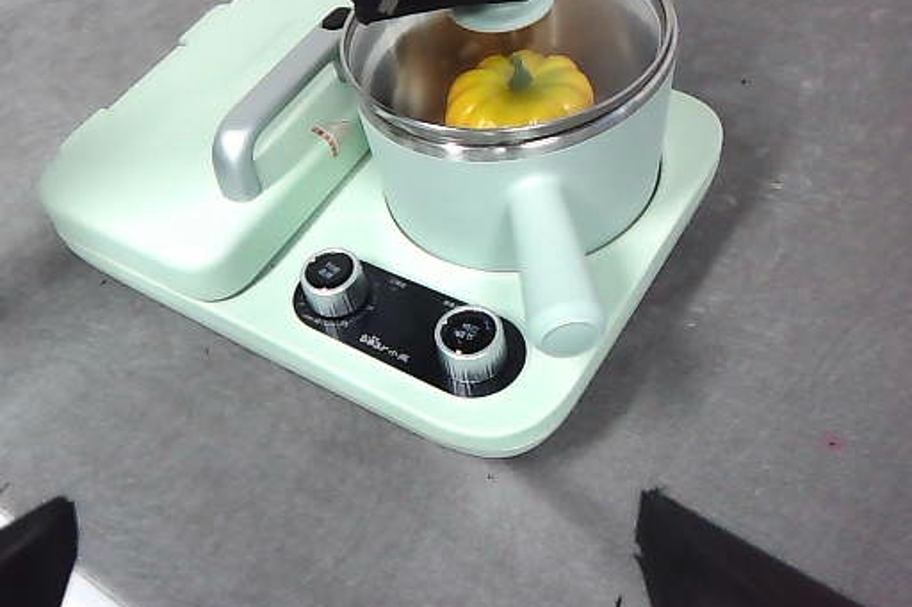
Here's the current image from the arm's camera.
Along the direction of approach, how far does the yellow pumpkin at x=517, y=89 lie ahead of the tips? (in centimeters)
About 33.8 cm along the axis.
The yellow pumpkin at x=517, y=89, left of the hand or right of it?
Hmm, right.
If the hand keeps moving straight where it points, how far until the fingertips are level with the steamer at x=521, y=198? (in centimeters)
26.0 cm forward.
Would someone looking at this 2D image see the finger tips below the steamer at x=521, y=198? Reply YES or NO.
YES.
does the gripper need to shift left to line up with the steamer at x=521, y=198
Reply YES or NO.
NO
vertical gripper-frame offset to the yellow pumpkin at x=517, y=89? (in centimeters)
I'd say 3.6 cm up.
